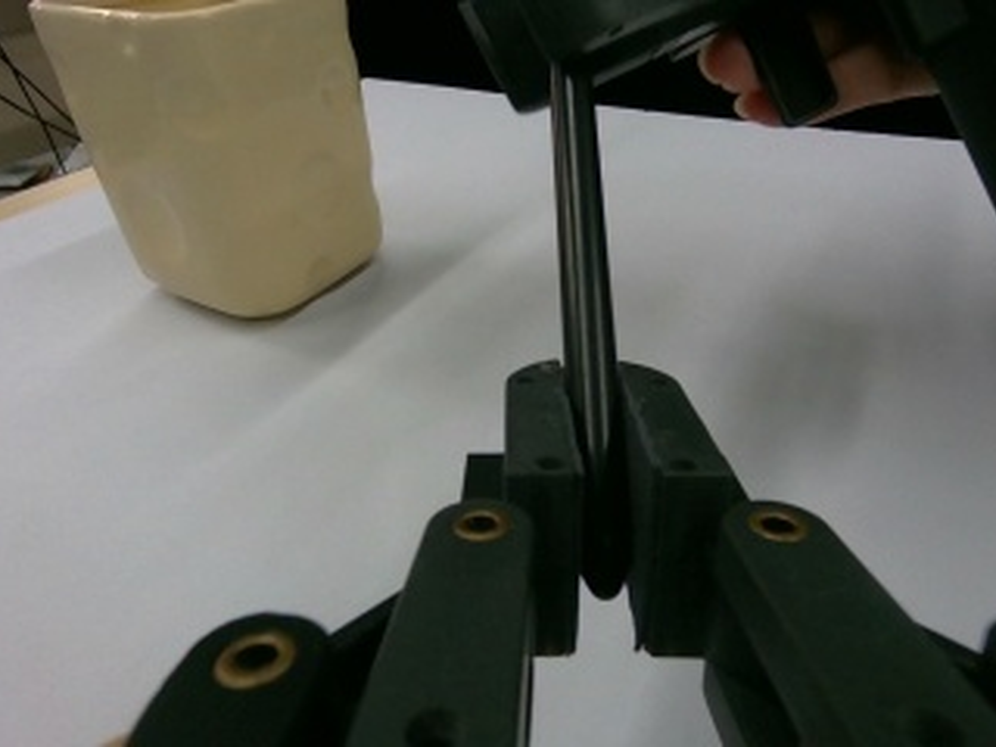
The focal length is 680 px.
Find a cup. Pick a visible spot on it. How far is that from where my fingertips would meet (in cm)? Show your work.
Where the fingertips would meet: at (590, 418), depth ≈ 11.4 cm
Cup: at (210, 85), depth ≈ 20.9 cm
Forward = object depth - fingertip depth = 20.9 - 11.4 = 9.5 cm
Right of the fingertips ≈ -11.0 cm
Down from the fingertips ≈ -9.7 cm
Total distance = √(forward² + right² + down²) = √(9.5² + (-11.0)² + (-9.7)²) = 17.5 cm
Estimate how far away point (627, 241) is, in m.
0.315
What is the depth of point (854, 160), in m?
0.392
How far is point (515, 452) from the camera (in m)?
0.082
